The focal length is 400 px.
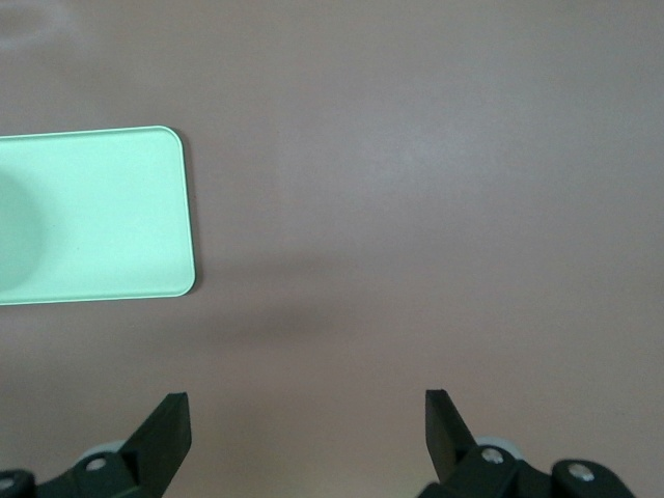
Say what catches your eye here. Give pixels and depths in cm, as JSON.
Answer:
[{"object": "tray", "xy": [105, 208], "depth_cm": 63.0}]

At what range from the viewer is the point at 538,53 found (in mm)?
579

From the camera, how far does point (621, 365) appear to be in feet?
2.071

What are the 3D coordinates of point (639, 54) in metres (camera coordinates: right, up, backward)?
(0.439, 0.283, -0.574)

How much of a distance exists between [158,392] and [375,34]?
66.3 centimetres

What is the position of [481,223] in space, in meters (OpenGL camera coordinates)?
(0.225, 0.041, -0.613)

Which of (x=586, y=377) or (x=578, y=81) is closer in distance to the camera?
(x=578, y=81)

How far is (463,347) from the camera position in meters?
0.638

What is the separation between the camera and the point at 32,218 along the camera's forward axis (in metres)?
0.634

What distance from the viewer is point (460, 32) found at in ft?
1.903

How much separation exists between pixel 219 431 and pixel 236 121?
50.5 cm

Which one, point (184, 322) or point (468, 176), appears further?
point (184, 322)

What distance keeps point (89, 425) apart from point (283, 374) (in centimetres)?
35.0

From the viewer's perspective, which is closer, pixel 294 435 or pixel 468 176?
pixel 468 176

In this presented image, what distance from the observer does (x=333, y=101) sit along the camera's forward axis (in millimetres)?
599

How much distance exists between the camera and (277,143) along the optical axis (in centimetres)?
61.0

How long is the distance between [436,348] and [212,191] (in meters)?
0.430

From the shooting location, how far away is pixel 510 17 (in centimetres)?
57.5
